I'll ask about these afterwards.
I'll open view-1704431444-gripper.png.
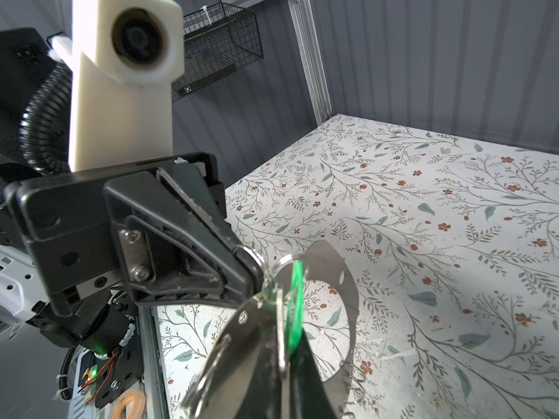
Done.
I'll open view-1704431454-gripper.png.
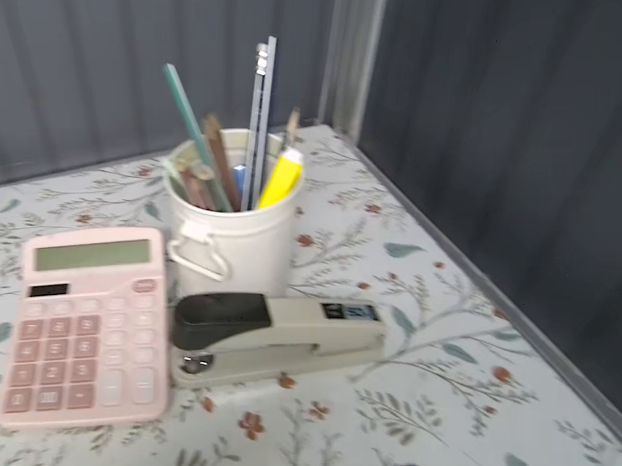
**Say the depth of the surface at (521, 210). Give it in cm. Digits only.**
43.0

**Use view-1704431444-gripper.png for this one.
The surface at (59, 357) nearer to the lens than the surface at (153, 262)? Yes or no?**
No

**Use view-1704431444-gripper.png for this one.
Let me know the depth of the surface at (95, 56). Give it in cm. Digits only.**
8.8

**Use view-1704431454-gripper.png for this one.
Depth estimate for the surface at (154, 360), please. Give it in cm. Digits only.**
29.0

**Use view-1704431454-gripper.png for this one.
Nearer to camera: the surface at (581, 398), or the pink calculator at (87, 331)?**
pink calculator at (87, 331)

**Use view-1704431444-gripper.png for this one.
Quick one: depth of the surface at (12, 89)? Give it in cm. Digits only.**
13.4

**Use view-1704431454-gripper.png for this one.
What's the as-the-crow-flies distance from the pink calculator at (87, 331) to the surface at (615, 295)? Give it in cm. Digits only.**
36.9

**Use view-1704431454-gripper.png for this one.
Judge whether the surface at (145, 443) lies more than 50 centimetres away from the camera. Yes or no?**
No

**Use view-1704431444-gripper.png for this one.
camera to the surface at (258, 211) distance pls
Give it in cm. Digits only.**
56.9

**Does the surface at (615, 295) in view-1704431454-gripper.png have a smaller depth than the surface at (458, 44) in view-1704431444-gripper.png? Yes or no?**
Yes

